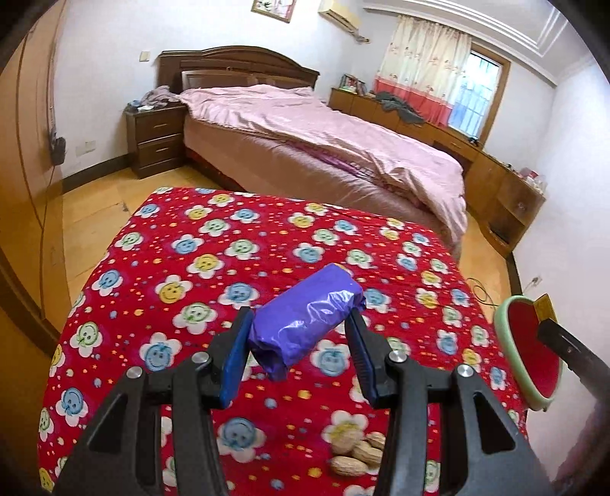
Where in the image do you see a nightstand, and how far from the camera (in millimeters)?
(156,137), 1288 millimeters

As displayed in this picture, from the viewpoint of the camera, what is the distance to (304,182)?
99.4 centimetres

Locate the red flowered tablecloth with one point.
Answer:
(182,244)

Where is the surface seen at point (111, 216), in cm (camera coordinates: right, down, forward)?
(-113.0, -21.0, 103.5)

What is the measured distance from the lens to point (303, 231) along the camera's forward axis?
34.2 cm

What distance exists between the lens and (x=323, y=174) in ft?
3.06

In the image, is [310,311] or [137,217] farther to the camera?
[137,217]

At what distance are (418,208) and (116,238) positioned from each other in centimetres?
88.5

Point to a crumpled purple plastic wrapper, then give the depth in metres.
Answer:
(309,313), 0.102 metres

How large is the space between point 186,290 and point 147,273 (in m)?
0.06

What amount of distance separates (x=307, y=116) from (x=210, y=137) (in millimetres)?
703

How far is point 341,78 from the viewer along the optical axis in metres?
2.92

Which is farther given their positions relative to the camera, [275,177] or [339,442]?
[275,177]

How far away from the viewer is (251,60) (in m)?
1.70

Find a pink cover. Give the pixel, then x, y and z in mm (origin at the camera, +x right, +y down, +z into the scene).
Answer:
[305, 133], at (14, -575, 1039)

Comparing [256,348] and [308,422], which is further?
[308,422]

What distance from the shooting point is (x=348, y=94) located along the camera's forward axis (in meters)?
2.86

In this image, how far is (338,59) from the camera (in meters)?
2.58

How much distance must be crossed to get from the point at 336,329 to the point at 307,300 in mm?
136

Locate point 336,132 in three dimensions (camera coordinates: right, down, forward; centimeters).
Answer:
(19.8, -70.7, 124.6)

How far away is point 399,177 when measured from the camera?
0.80 meters
